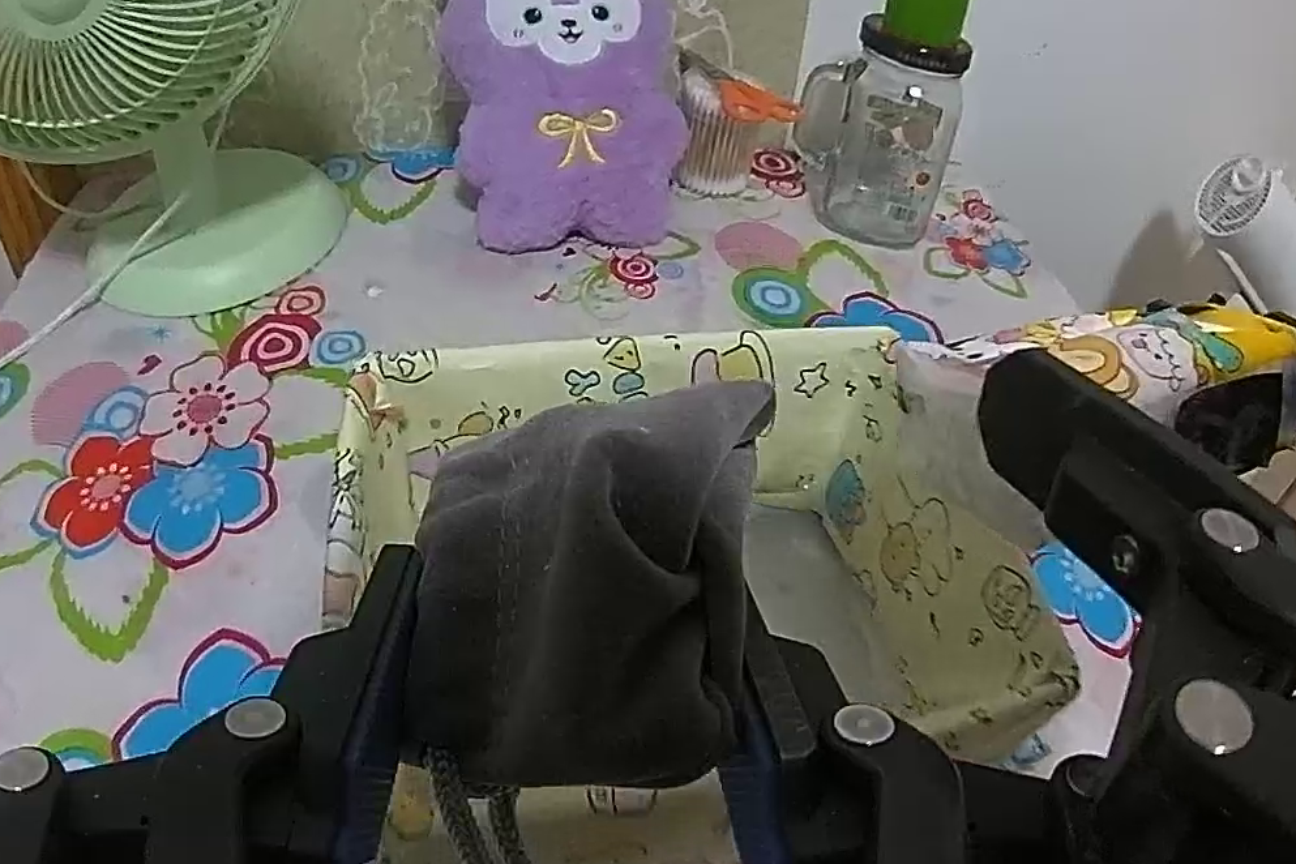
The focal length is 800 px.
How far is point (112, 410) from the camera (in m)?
0.368
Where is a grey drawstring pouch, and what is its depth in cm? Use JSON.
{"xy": [581, 540], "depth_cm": 8.8}
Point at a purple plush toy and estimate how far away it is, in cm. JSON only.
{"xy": [552, 28], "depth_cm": 43.2}
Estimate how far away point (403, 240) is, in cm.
48.5
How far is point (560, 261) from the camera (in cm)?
47.2
